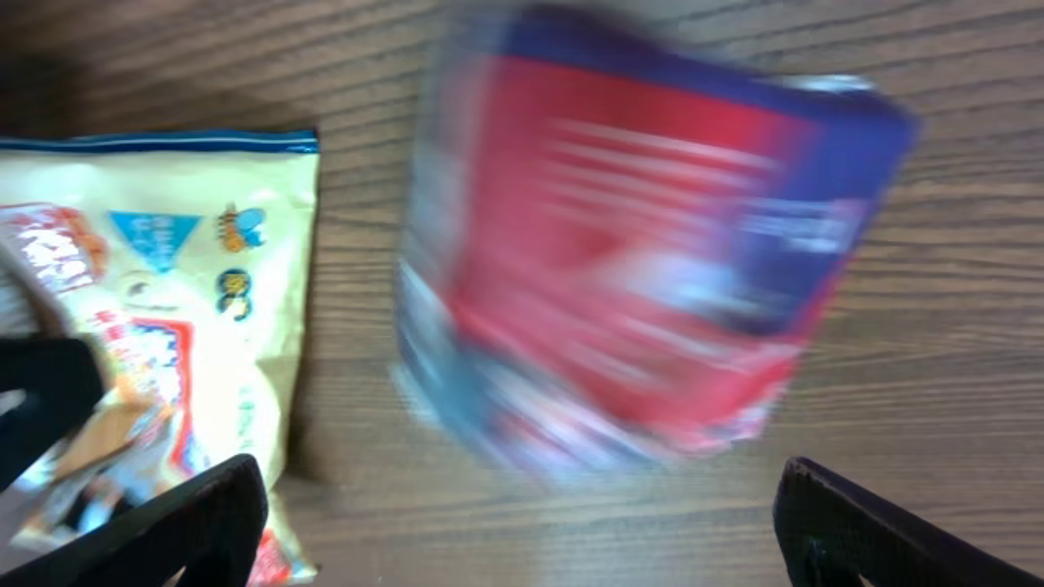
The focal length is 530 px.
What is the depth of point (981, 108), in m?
0.17
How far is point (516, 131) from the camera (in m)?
0.18
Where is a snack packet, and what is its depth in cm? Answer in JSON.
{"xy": [650, 185], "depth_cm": 18.0}
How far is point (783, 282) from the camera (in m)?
0.20
